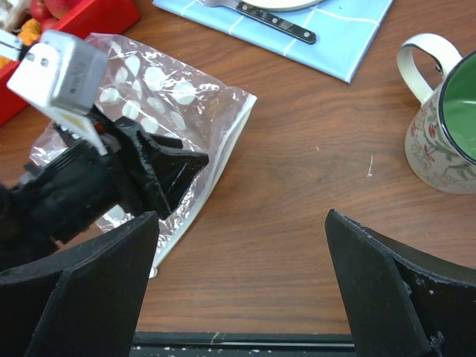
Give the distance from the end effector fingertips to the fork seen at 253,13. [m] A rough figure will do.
0.33 meters
